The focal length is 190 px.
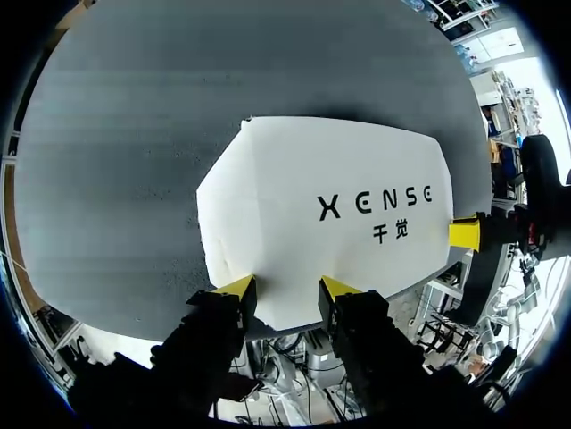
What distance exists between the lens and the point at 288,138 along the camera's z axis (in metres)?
0.102

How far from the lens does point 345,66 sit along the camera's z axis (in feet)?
0.513

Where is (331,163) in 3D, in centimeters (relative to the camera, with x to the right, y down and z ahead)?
(2.6, -2.8, 10.8)

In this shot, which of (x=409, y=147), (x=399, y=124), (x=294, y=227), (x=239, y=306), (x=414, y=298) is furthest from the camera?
(x=414, y=298)

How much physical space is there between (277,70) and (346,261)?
171 millimetres

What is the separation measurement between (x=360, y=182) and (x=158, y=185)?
152mm

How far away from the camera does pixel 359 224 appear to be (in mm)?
113

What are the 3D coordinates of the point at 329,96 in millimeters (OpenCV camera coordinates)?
(41, -109, 155)

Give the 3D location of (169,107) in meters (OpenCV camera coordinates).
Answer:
(-0.102, -0.088, 0.121)

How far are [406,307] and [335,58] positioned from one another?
1.895 meters

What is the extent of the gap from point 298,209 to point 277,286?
0.046 meters

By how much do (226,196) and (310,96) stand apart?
12.1 cm

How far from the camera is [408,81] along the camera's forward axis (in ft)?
0.594

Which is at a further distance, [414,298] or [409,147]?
[414,298]

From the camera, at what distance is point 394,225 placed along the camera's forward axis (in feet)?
0.393

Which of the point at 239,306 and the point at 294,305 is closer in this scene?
the point at 239,306

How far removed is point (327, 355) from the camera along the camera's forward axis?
2.379 ft

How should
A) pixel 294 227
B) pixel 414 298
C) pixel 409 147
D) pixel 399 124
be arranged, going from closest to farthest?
pixel 294 227, pixel 409 147, pixel 399 124, pixel 414 298

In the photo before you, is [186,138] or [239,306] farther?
[186,138]

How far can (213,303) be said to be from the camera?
0.074 metres

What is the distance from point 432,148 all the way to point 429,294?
5.602 feet

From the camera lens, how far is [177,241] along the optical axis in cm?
13.5

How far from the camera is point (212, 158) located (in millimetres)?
137
